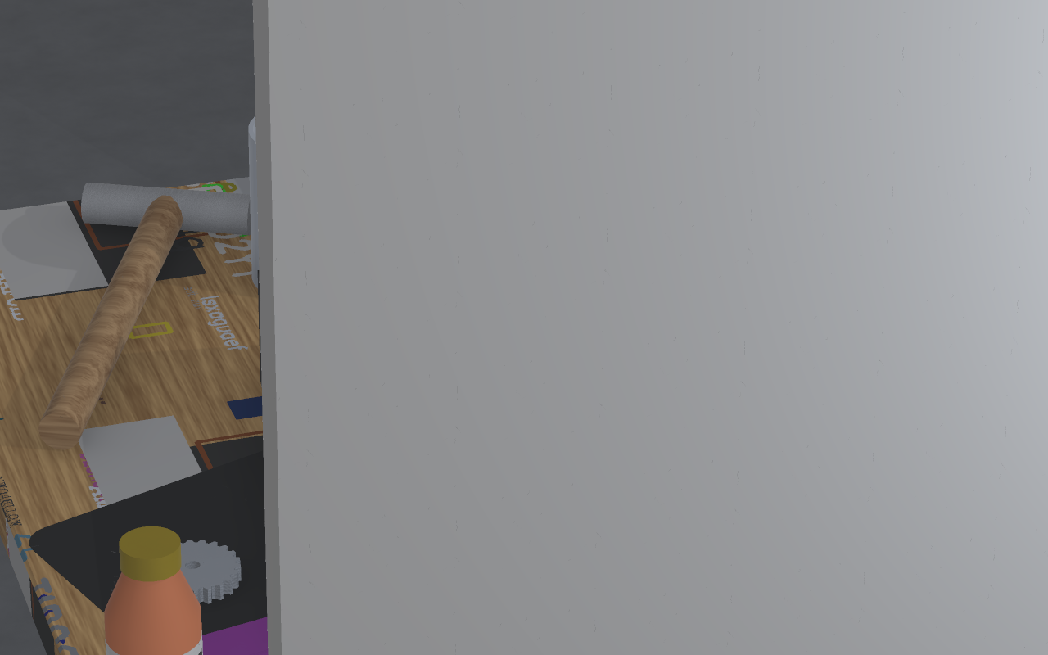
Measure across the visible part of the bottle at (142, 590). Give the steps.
Actual size ≈ 3.8 cm
Edges: (113, 590), (191, 590)
Size in the image = 191 - 113 = 78 px
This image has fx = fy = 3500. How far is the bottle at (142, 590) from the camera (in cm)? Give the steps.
Depth = focal length × actual size / size in the image = 3500 × 3.8 / 78 = 170.5 cm
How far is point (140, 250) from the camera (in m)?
2.206
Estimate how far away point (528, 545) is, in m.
1.300
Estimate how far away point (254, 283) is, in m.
2.222
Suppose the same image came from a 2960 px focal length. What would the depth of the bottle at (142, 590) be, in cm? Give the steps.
Depth = focal length × actual size / size in the image = 2960 × 3.8 / 78 = 144.2 cm
